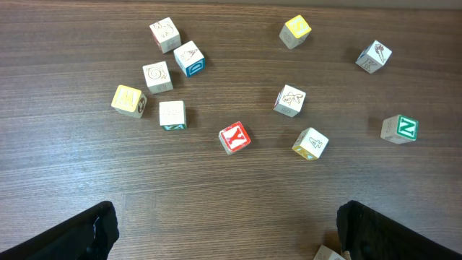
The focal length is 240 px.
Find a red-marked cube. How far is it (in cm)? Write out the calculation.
Pixel: (233, 136)
Edges: (222, 144), (245, 131)
Span in pixels = √((245 - 222)² + (144 - 131)²) = 26 px
Real span ≈ 3.3 cm
Distance from the camera = focal length × real span / span in pixels = 240 × 3.3 / 26 = 30.5 cm
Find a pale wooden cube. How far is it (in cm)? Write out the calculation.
Pixel: (374, 56)
Edges: (364, 49), (383, 64)
Span in pixels = √((383 - 364)² + (64 - 49)²) = 24 px
Real span ≈ 3.5 cm
Distance from the camera = focal length × real span / span in pixels = 240 × 3.5 / 24 = 35.0 cm
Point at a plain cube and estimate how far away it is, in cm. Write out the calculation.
Pixel: (291, 97)
Edges: (284, 114), (295, 88)
Span in pixels = √((295 - 284)² + (114 - 88)²) = 28 px
Real span ≈ 3.8 cm
Distance from the camera = focal length × real span / span in pixels = 240 × 3.8 / 28 = 32.6 cm
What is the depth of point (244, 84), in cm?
34.1
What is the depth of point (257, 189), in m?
0.309
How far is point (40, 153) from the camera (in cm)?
29.5
